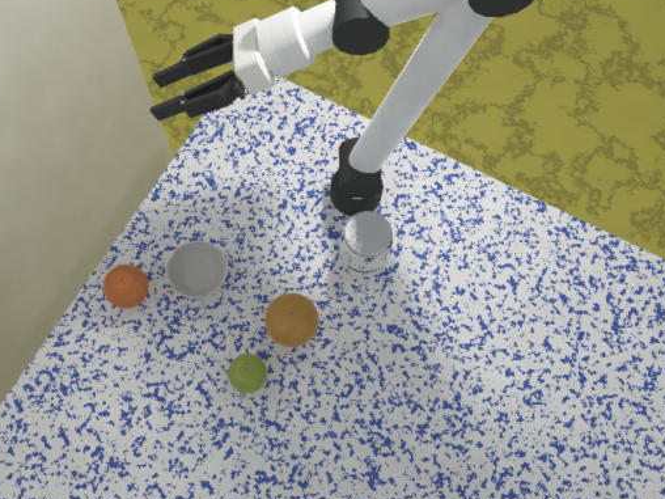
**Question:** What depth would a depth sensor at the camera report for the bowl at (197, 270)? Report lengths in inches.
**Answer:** 42.3

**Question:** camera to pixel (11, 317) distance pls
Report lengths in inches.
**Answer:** 57.8

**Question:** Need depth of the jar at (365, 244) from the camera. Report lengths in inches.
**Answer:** 39.4

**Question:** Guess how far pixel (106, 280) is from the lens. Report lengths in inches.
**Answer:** 39.5

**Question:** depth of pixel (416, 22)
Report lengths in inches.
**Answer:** 89.0

